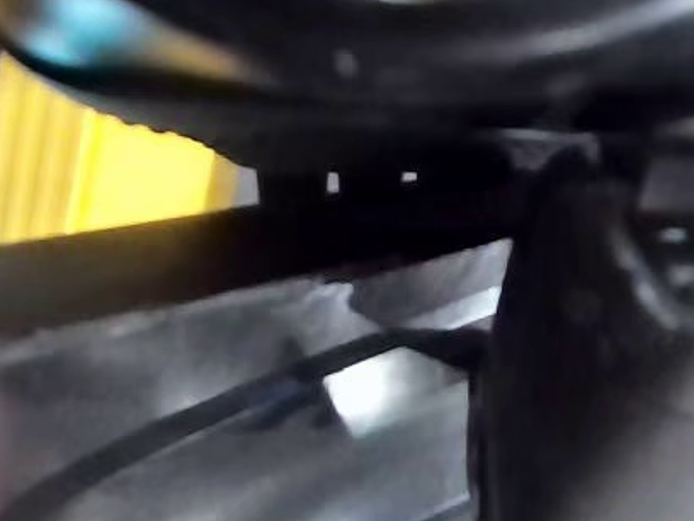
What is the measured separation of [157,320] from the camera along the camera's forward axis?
0.208 feet

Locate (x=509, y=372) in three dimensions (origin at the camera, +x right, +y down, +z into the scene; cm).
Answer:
(2.0, 1.4, 6.1)

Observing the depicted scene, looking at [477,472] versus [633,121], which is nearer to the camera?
[633,121]

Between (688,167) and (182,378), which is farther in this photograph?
(182,378)

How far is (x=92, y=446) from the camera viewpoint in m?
0.07

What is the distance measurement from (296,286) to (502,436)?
0.03 meters

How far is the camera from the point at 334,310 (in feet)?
0.24

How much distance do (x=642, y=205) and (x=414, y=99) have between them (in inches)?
0.95

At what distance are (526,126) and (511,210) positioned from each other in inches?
1.18

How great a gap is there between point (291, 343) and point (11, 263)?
0.04 meters

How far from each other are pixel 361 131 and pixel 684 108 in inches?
1.28

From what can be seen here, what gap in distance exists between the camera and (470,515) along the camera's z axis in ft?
0.36

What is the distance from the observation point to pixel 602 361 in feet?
0.15

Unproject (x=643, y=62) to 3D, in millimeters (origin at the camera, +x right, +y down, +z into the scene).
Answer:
(26, -17, 42)

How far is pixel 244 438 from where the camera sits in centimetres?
7.6

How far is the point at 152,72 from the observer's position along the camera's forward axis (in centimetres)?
5.2

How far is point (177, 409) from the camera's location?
0.229ft

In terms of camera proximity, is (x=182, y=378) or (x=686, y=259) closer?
(x=686, y=259)

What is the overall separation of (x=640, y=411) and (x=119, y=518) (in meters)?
0.07

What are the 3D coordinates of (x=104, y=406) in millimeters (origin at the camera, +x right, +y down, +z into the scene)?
(-29, 18, 65)

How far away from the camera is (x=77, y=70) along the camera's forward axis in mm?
56
